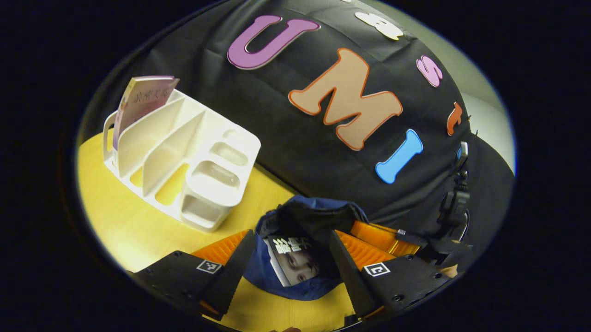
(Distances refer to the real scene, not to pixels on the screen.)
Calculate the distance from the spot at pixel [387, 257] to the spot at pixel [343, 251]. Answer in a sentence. The segment joining the spot at pixel [387, 257] and the spot at pixel [343, 251] has a length of 3.7 cm.
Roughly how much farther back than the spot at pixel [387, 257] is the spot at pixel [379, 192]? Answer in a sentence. The front-to-back separation from the spot at pixel [387, 257] back to the spot at pixel [379, 192] is 56.0 cm.
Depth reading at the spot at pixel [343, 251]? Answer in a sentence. The spot at pixel [343, 251] appears at a camera distance of 9.6 cm.
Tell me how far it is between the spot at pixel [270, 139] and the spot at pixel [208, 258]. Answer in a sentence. The vector from the spot at pixel [270, 139] to the spot at pixel [208, 258] has a length of 46.8 cm.
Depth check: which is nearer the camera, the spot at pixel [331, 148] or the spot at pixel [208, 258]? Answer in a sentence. Of the spot at pixel [331, 148] and the spot at pixel [208, 258], the lower depth value goes to the spot at pixel [208, 258].
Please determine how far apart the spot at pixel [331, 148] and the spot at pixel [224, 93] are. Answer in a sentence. Taking depth into account, the spot at pixel [331, 148] and the spot at pixel [224, 93] are 44.9 cm apart.
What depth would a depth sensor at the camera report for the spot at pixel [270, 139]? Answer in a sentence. The scene depth at the spot at pixel [270, 139] is 50.0 cm.
